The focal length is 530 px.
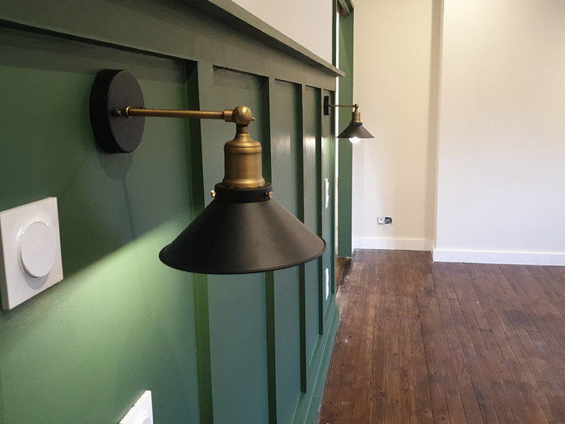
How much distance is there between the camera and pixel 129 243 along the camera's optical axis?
2.70ft

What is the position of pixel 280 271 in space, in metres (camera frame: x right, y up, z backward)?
(0.00, -0.21, -1.84)

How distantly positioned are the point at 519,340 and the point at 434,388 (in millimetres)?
883

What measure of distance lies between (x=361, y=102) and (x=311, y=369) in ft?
11.0

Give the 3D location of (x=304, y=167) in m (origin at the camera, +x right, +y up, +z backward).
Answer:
(0.10, 0.19, -2.26)

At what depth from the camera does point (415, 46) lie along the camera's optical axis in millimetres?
5004

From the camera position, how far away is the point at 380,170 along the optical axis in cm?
533

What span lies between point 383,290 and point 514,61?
2.35 metres

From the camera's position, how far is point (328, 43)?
319 centimetres

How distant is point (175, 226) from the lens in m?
1.00

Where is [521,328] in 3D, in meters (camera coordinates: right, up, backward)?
(1.62, -0.79, -3.47)

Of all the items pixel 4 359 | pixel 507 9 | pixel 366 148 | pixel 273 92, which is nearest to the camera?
pixel 4 359

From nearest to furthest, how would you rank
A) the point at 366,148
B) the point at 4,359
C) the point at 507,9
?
the point at 4,359 < the point at 507,9 < the point at 366,148

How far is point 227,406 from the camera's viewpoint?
1.29 m

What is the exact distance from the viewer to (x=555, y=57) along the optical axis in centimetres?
446

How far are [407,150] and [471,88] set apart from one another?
878mm

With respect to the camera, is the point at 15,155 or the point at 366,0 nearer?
the point at 15,155

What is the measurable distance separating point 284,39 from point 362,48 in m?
3.77

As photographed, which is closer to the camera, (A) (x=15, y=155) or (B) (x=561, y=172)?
(A) (x=15, y=155)

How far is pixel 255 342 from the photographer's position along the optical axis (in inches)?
62.1

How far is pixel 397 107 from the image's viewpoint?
5164mm

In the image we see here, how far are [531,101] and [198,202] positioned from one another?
4331 millimetres

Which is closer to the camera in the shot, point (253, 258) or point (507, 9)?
point (253, 258)
